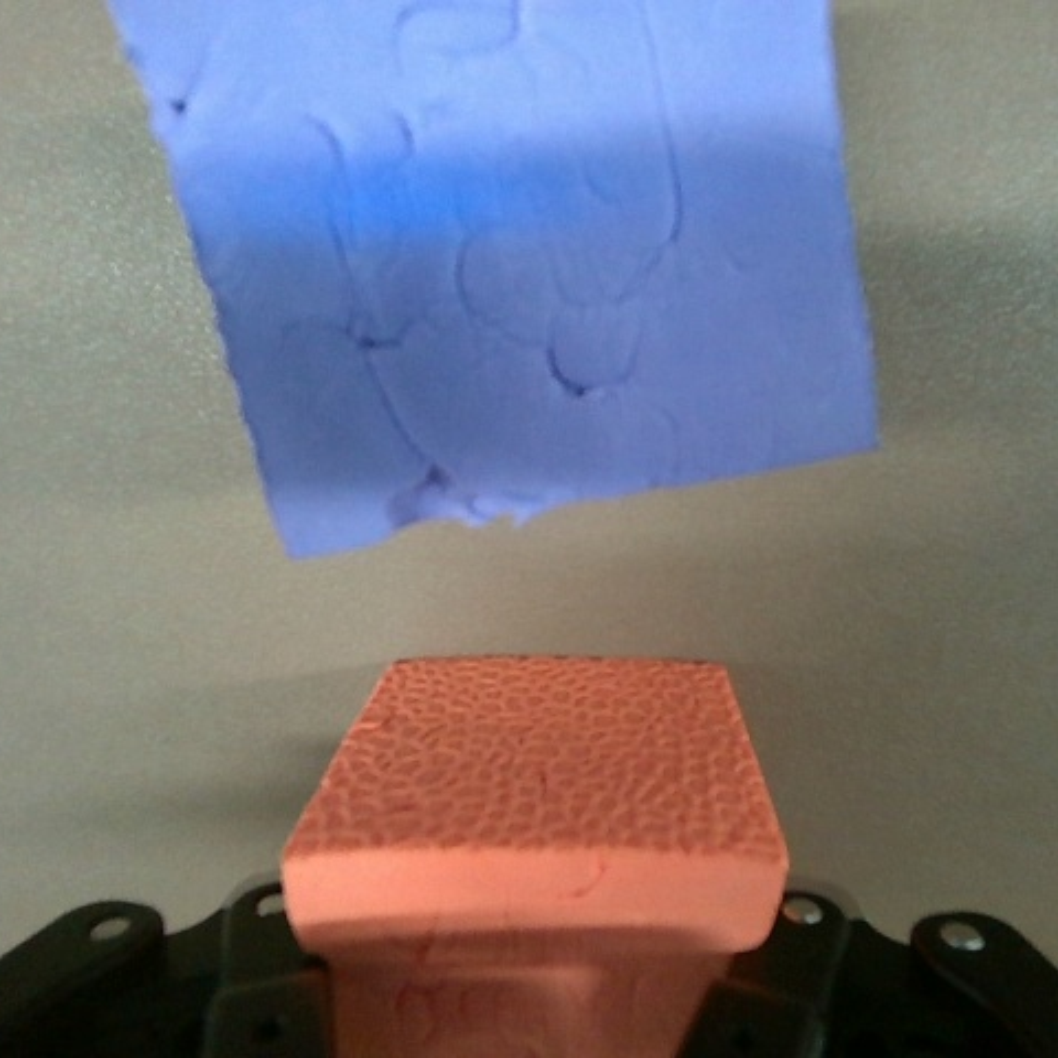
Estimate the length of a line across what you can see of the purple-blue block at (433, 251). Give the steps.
True size ≈ 5.9 cm
Endpoints: (204, 279), (847, 201)
Size in pixels = √((847 − 204)² + (279 − 201)²) = 648 px
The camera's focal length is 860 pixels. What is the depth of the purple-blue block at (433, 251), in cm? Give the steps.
Distance from the camera = focal length × true size / size in pixels = 860 × 5.9 / 648 = 7.8 cm
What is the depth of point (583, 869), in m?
0.096
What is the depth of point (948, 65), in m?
0.129
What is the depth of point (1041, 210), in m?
0.135
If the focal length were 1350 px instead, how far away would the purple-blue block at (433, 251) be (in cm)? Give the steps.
Distance from the camera = focal length × true size / size in pixels = 1350 × 5.9 / 648 = 12.3 cm
